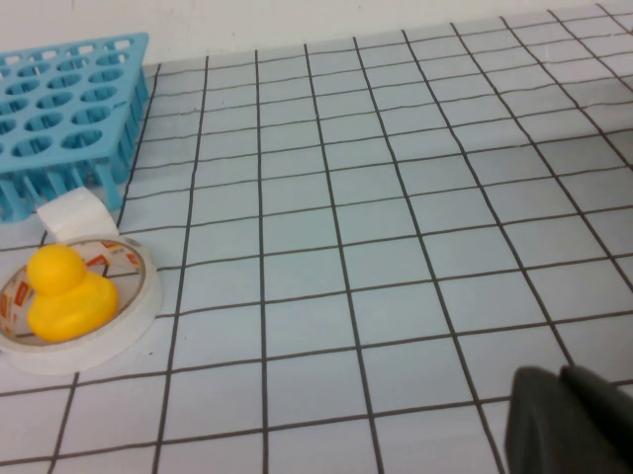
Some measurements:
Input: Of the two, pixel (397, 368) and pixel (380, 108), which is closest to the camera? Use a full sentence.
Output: Of pixel (397, 368) and pixel (380, 108), the one in front from the camera's view is pixel (397, 368).
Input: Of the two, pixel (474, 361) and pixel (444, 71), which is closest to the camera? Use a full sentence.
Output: Of pixel (474, 361) and pixel (444, 71), the one in front from the camera's view is pixel (474, 361).
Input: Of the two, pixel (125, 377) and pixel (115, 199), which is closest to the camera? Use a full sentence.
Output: Of pixel (125, 377) and pixel (115, 199), the one in front from the camera's view is pixel (125, 377).
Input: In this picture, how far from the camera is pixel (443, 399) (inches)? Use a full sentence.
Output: By my estimate, pixel (443, 399) is 10.7 in from the camera.
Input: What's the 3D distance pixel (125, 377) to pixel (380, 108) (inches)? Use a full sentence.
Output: distance from pixel (125, 377) to pixel (380, 108) is roughly 11.4 in
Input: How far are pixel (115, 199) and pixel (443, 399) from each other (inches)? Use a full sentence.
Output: Measured in 3D, the distance from pixel (115, 199) to pixel (443, 399) is 9.8 in.
